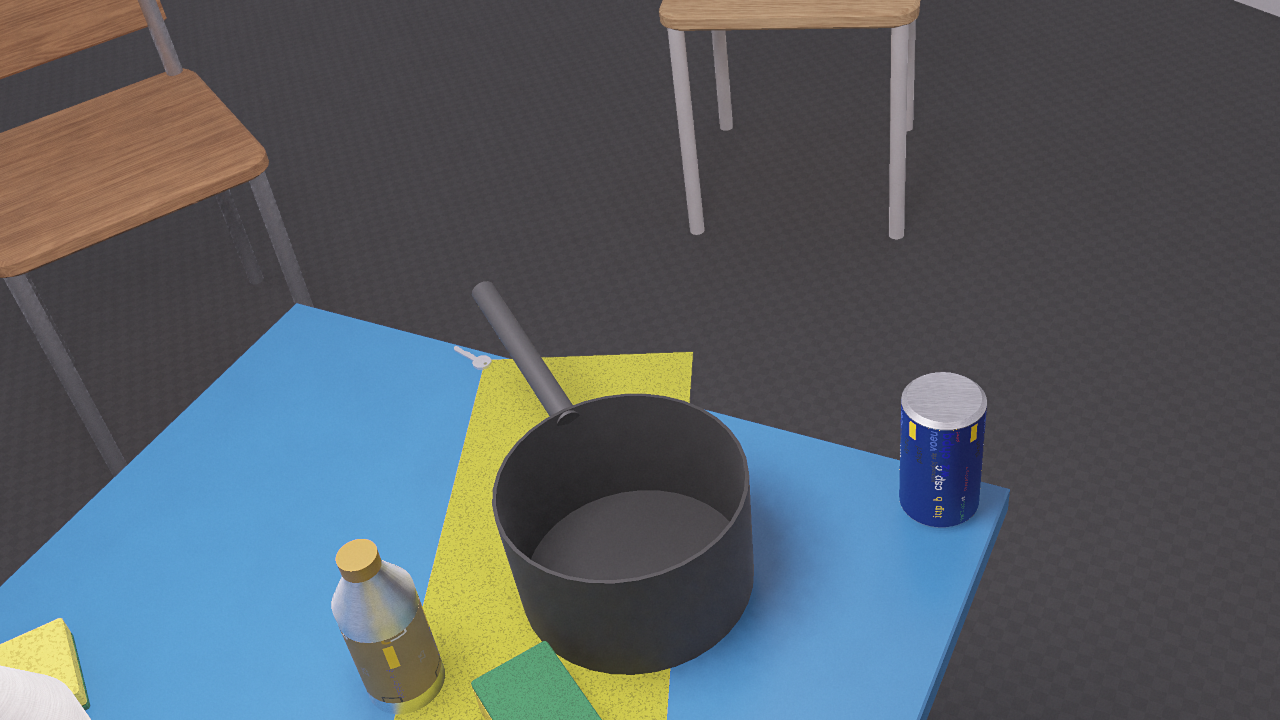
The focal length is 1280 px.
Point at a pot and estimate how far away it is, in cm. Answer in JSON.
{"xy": [622, 520], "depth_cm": 111.2}
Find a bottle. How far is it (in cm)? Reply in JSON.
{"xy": [386, 630], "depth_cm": 92.9}
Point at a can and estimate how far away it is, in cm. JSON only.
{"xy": [941, 449], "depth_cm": 100.5}
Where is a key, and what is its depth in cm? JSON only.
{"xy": [477, 361], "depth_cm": 129.8}
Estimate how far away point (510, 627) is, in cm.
104.4
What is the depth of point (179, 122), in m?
2.103
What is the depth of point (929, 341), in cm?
217.5
